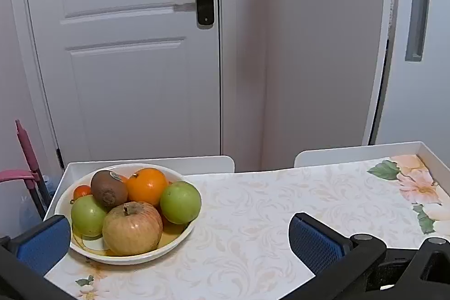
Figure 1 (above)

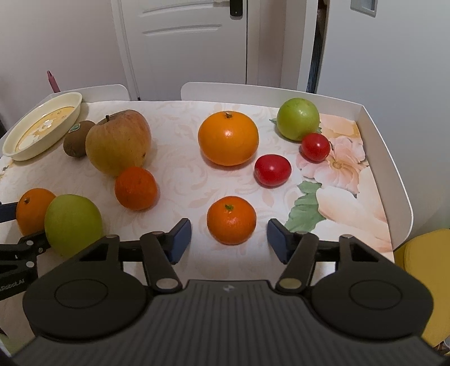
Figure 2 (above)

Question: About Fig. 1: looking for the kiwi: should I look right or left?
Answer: left

